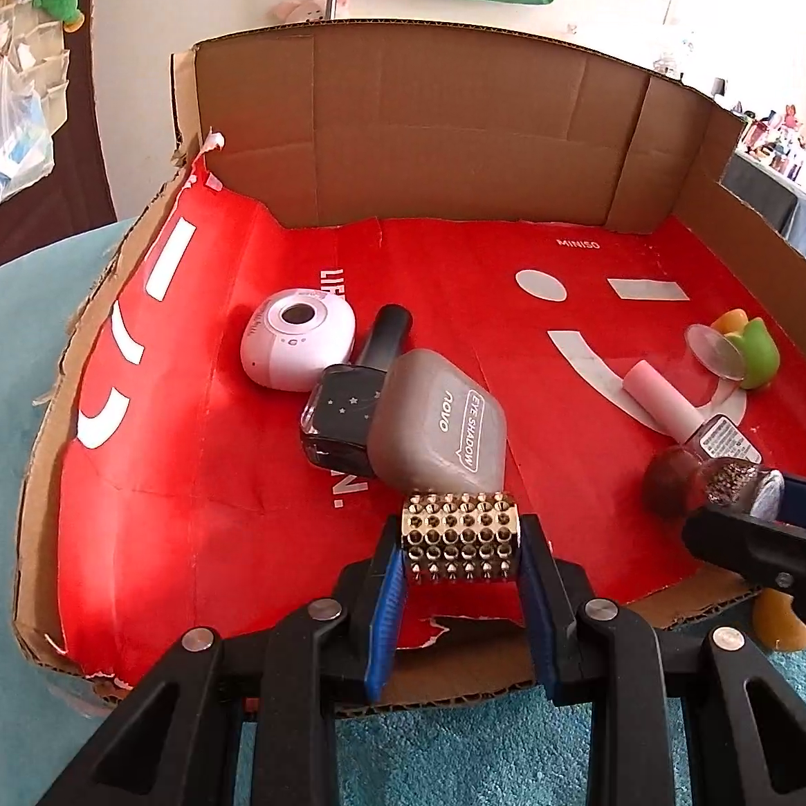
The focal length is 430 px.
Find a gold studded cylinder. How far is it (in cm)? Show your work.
Location: (465, 538)
Opposite edges: (400, 539), (519, 536)
Span in the image = √((519 - 400)² + (539 - 536)²) = 119 px
Real span ≈ 3.0 cm
Depth = focal length × real span / span in the image = 430 × 3.0 / 119 = 10.8 cm
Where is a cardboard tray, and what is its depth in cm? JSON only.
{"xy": [342, 122], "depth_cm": 20.0}
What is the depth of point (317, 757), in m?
0.04
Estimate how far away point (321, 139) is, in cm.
20.4
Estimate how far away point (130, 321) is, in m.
0.12
